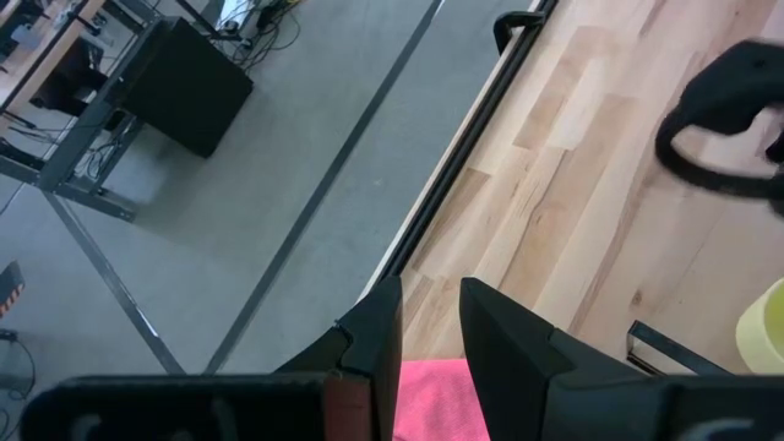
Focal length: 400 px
<question>Please estimate how far the yellow mug lies ahead of the gripper tips along its pointing axis. Measure in cm.</question>
<answer>15.7 cm</answer>
<question>How should I move — left/right, up/down — so the gripper aims at the yellow mug? Measure in cm.</question>
<answer>26.5 cm to the right and 11.7 cm down</answer>
